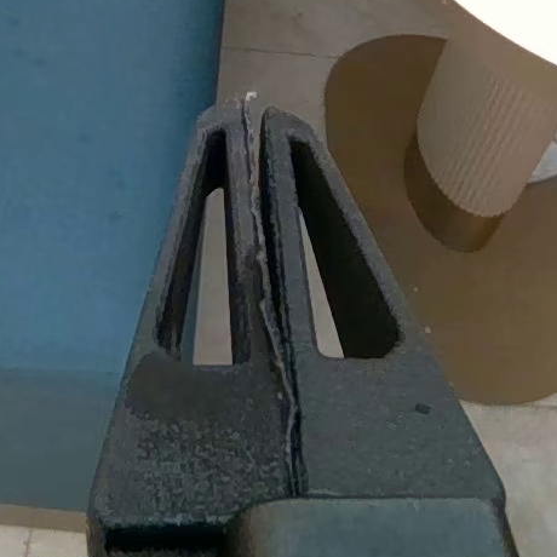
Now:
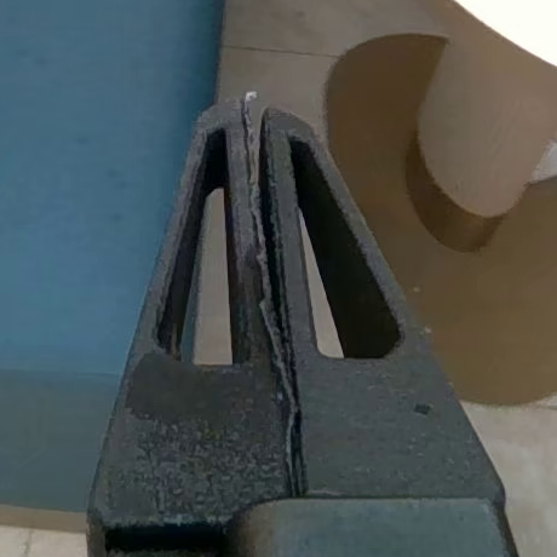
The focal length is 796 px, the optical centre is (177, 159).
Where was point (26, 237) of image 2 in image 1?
[26, 237]
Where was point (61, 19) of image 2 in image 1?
[61, 20]
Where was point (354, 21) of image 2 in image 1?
[353, 22]
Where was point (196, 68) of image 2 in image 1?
[196, 68]
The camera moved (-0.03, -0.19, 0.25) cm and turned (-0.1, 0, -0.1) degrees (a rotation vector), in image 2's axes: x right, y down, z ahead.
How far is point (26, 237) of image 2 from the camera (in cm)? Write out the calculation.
In image 1: (26, 237)
Lens distortion: small
Without the rotation = (26, 237) rotated by (0.1, 0, 0.1) degrees = (26, 235)
Parallax in y = 235 - 237 = -2 px, too small to triangulate
Estimated depth ~ 61.9 cm
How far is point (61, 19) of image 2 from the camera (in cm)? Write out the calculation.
In image 1: (61, 20)
Lens distortion: small
Without the rotation = (61, 20) rotated by (0.1, 0, 0.1) degrees = (61, 18)
Parallax in y = 18 - 19 = -1 px, too small to triangulate
Estimated depth ~ 79.2 cm
